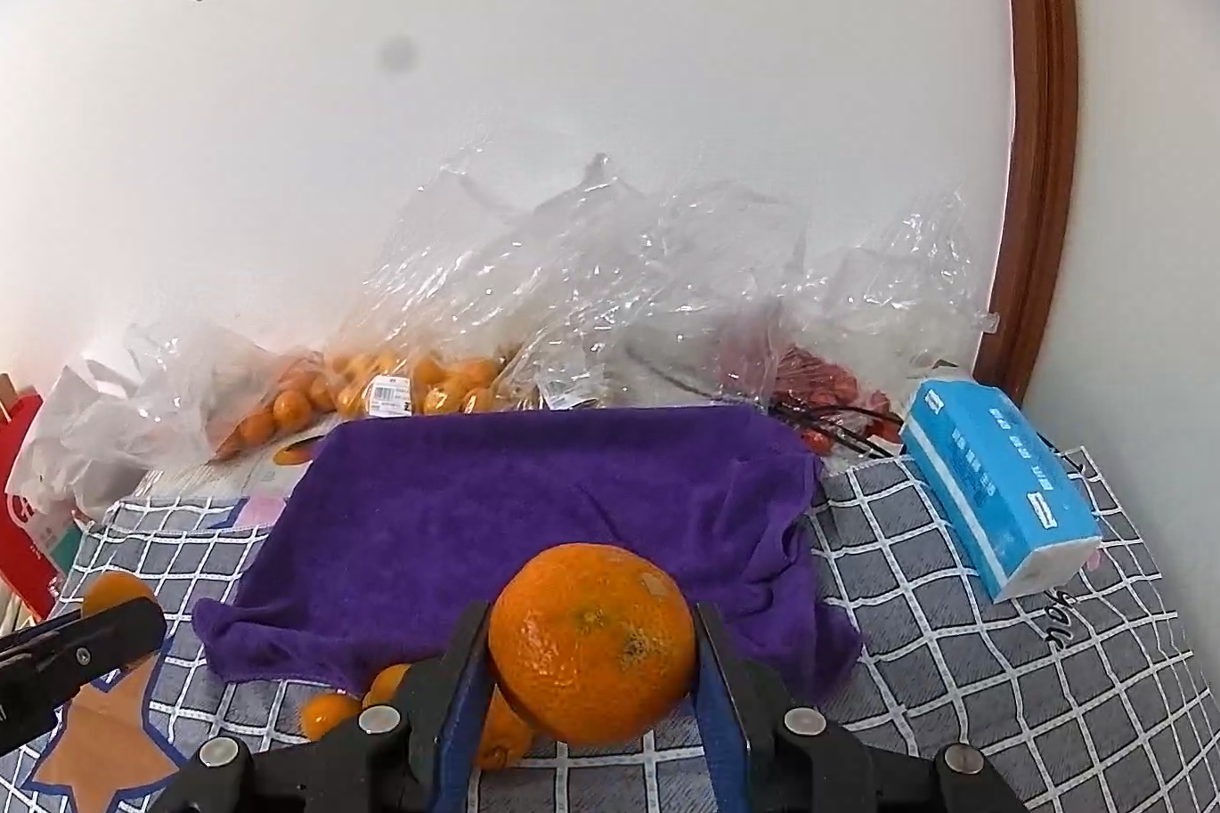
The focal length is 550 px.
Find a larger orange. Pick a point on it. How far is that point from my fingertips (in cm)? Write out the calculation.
Where the fingertips would meet: at (597, 629), depth ≈ 12.9 cm
Larger orange: at (589, 633), depth ≈ 9.4 cm
Ahead = object depth − fingertip depth = 9.4 − 12.9 = -3.5 cm
Right of the fingertips ≈ -0.2 cm
Down from the fingertips ≈ -0.9 cm
Total distance = √(ahead² + right² + down²) = √((-3.5)² + (-0.2)² + (-0.9)²) = 3.6 cm
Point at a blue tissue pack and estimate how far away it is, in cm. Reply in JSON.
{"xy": [1024, 524], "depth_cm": 24.1}
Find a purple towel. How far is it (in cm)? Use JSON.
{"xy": [410, 520], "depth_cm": 36.7}
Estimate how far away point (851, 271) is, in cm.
44.6
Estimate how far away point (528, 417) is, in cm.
40.1
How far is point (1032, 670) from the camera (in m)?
0.222
